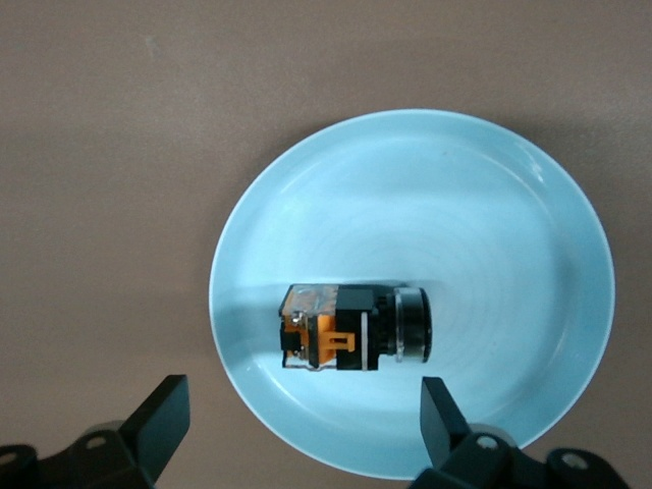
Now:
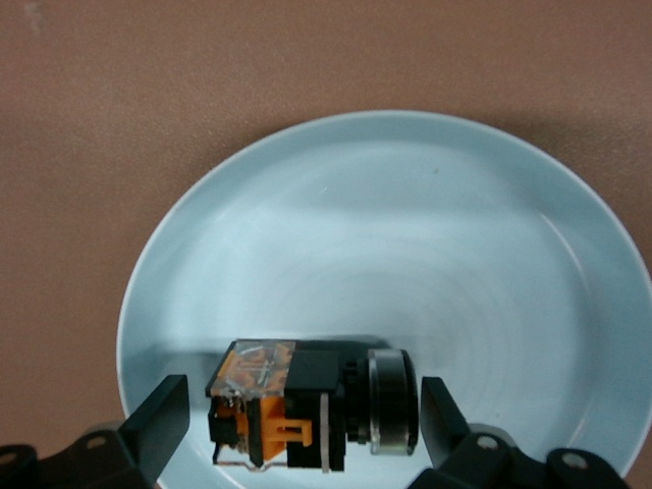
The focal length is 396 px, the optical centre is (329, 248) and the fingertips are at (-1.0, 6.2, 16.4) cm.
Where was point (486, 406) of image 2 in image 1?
[485, 337]
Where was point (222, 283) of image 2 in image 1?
[283, 241]
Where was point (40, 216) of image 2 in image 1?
[148, 192]
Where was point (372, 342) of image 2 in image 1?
[396, 285]
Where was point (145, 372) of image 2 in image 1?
[227, 307]
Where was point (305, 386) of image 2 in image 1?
[350, 307]
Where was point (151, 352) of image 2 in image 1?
[231, 292]
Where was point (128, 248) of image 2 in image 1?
[213, 215]
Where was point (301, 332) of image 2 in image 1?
[342, 278]
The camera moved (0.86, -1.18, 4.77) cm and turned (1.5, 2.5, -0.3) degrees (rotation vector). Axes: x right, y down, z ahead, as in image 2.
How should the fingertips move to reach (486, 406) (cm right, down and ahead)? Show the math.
In image 1: (485, 337)
Lens distortion: small
Without the rotation = (485, 337) rotated by (-1.5, -2.5, 0.3) degrees = (466, 347)
Disparity in y = 347 - 406 = -59 px
Pixels from centre = 347 - 248 = 99 px
Depth = (focal length × move down - pixels from centre × move ahead) / disparity = (396 × (-1.18) - 99 × 4.77) / (-59) = (-467.28 - 472.23) / (-59) = -939.51 / (-59) = 15.9 cm
Right of the camera = (x - centre x) × depth / focal length = (486 - 329) × 15.9 / 396 = 6.3 cm
Down from the camera = (y - centre y) × depth / focal length = (406 - 248) × 15.9 / 396 = 6.3 cm
From the fingertips = (right, down, depth) - fingertips = (6.3, 6.3, 15.9) - (-1.0, 6.2, 16.4) = (7.3, 0.1, -0.5) cm
Would the fingertips close on that exact spot? no
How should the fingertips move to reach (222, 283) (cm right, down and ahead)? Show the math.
In image 1: (283, 241)
Lens distortion: small
Without the rotation = (283, 241) rotated by (-1.5, -2.5, 0.3) degrees = (265, 251)
Disparity in x = 265 - 222 = 43 px
Pixels from centre = 265 - 329 = -64 px
Depth = (focal length × move right - pixels from centre × move ahead) / disparity = (396 × 0.86 - (-64) × 4.77) / 43 = (340.56 - (-305.28)) / 43 = 645.84 / 43 = 15.0 cm
Right of the camera = (x - centre x) × depth / focal length = (222 - 329) × 15.0 / 396 = -4.1 cm
Down from the camera = (y - centre y) × depth / focal length = (283 - 248) × 15.0 / 396 = 1.3 cm
From the fingertips = (right, down, depth) - fingertips = (-4.1, 1.3, 15.0) - (-1.0, 6.2, 16.4) = (-3.1, -4.9, -1.4) cm
Would the fingertips close on that exact spot? no
